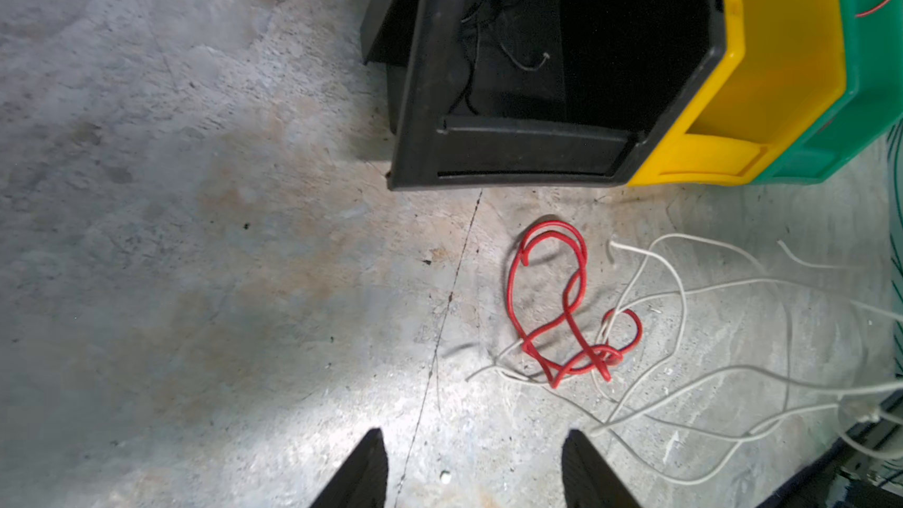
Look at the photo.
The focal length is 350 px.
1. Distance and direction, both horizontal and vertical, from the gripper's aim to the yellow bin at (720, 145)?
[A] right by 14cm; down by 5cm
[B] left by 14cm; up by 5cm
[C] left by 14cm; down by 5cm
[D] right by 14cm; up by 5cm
[D]
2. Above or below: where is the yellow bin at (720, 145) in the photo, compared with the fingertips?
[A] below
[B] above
[B]
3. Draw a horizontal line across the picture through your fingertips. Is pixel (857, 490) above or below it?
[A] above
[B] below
[B]
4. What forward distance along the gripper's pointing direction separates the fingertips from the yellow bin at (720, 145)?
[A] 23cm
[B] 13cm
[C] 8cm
[B]
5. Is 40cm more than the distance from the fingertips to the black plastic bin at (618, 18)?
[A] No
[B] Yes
[B]
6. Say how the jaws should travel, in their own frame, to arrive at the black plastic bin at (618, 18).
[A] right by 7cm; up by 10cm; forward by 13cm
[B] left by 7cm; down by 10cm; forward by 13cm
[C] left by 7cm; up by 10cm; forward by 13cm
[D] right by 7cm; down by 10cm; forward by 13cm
[A]
